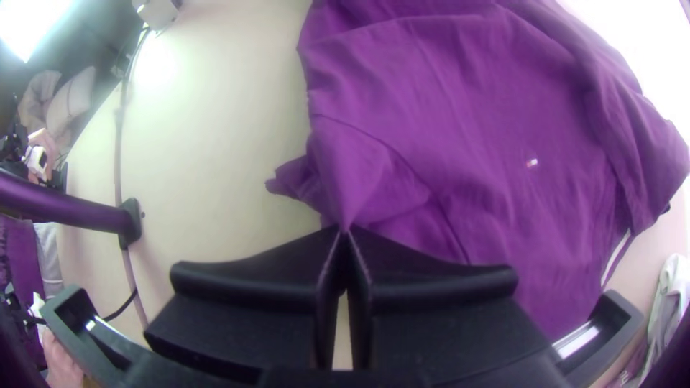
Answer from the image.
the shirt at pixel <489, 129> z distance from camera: 15 centimetres
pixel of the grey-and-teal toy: no grey-and-teal toy in view
